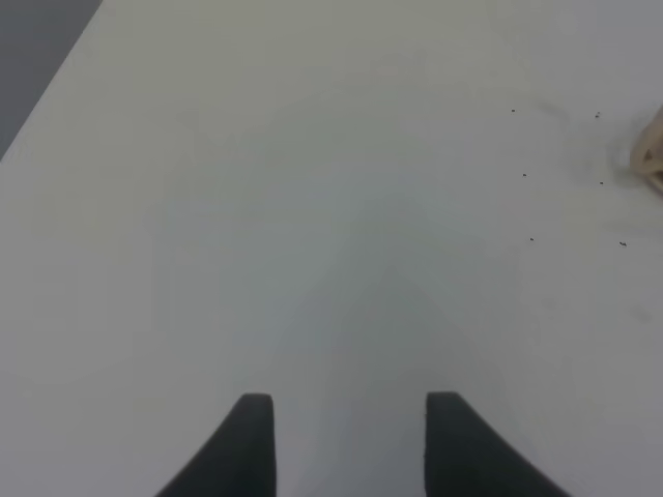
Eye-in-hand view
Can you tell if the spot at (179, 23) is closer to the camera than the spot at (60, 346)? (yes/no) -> No
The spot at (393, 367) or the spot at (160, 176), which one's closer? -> The spot at (393, 367)
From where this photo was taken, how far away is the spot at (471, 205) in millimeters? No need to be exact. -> 472 millimetres
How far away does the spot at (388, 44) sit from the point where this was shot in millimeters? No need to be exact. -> 583 millimetres
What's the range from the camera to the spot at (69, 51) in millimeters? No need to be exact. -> 597 millimetres
